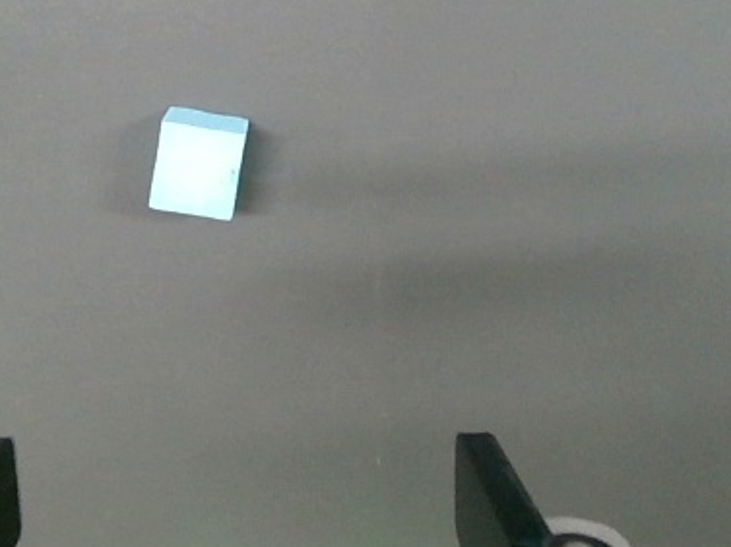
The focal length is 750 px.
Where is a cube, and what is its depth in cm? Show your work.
Pixel: (200, 144)
Edges: (190, 213), (206, 114)
Span in the image = √((206 - 190)² + (213 - 114)²) = 100 px
True span ≈ 7.0 cm
Distance from the camera = focal length × true span / span in the image = 750 × 7.0 / 100 = 52.5 cm
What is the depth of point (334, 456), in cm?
63.7
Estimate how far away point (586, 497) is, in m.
0.651
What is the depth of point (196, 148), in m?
0.509
